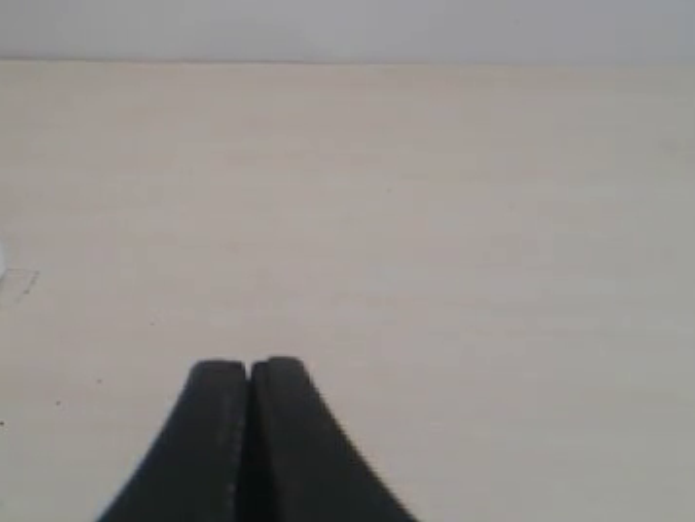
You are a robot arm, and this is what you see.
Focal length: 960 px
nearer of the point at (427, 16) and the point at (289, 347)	point at (289, 347)
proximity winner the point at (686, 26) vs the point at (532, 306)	point at (532, 306)
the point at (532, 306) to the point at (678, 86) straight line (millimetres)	287
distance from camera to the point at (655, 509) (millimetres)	369
